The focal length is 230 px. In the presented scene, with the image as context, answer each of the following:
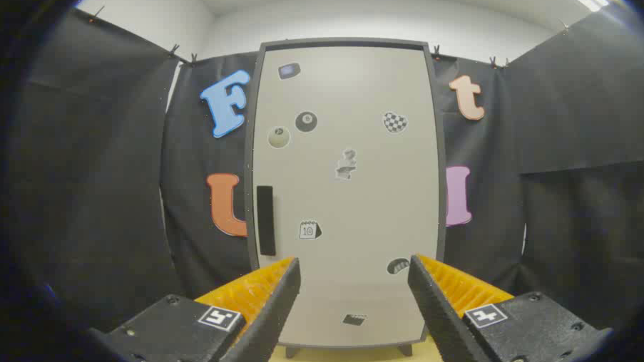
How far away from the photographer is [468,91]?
3.132ft

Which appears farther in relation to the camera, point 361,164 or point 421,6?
point 421,6

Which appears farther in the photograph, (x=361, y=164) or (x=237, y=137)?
(x=237, y=137)

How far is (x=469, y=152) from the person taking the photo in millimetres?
947

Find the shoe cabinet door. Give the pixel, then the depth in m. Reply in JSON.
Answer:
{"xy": [347, 194], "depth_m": 0.436}

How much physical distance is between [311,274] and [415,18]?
1.833 meters

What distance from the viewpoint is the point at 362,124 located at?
436 millimetres

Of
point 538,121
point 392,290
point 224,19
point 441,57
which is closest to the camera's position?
point 392,290

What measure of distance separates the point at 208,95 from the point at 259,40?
0.682 m

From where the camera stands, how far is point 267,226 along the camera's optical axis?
44.5 cm

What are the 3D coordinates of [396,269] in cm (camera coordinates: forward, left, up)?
(42.0, -14.6, -21.1)

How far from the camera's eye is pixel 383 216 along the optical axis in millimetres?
426

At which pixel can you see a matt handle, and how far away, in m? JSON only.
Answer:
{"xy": [267, 220], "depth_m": 0.446}

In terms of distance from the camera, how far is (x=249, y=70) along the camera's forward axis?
1051 millimetres

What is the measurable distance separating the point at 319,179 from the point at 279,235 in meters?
0.156

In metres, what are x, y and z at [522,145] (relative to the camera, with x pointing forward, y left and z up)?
(0.833, -1.029, 0.199)

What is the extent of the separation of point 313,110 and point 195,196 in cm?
83.8

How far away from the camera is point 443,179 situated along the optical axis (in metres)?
0.410

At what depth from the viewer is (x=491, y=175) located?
91.9cm
